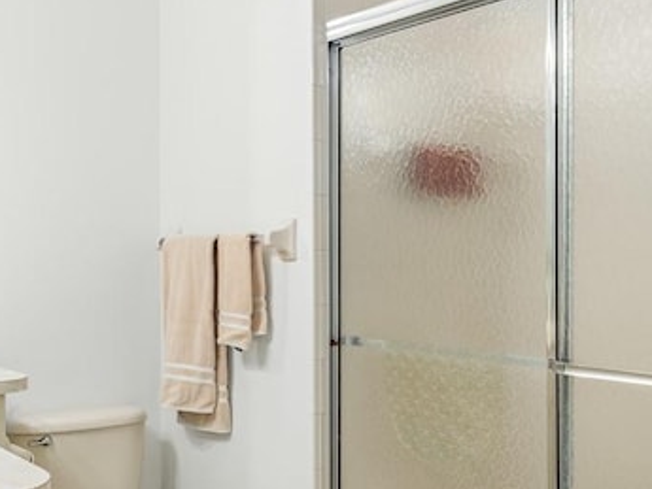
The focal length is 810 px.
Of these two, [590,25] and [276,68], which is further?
[276,68]

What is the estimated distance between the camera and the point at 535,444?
5.91 ft

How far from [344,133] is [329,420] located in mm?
821

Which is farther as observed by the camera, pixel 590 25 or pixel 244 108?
pixel 244 108

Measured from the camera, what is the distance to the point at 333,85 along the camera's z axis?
2.33 metres

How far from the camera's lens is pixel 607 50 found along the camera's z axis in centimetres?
169

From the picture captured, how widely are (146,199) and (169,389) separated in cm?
70

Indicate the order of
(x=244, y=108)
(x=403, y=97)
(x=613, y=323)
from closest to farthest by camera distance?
(x=613, y=323)
(x=403, y=97)
(x=244, y=108)

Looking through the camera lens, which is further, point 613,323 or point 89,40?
point 89,40

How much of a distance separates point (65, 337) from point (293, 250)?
878 millimetres

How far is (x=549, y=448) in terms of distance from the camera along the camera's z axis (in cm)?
177

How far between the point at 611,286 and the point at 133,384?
174cm

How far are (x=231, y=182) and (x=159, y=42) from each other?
2.22 feet

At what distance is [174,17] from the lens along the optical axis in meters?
2.84

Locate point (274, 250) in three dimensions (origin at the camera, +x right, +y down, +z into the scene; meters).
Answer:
(-0.15, 0.02, 2.42)

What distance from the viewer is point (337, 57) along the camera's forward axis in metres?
2.32

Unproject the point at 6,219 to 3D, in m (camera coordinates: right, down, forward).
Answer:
(-1.02, -0.08, 2.53)

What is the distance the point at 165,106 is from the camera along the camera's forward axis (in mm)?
2871

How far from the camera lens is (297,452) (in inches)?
92.3

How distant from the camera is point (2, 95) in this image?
2.53 m

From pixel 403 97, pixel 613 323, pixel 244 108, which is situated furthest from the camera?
pixel 244 108

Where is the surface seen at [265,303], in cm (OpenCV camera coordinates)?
(-18, 18, 243)

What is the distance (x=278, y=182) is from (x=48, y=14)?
0.98 m
